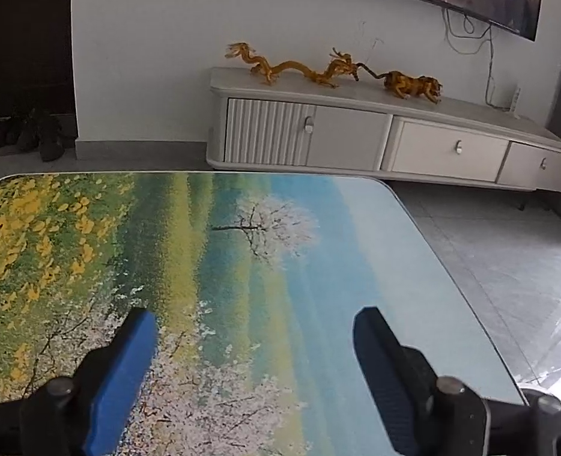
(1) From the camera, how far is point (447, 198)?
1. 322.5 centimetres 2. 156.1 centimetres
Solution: 2
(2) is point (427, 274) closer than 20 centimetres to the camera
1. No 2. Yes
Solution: 1
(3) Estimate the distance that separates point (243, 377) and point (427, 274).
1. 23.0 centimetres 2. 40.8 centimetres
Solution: 1
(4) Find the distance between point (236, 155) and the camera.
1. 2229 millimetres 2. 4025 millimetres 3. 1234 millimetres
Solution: 3
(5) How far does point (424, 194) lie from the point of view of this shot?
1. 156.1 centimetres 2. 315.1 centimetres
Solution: 1
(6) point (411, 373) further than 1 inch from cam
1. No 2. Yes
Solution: 2
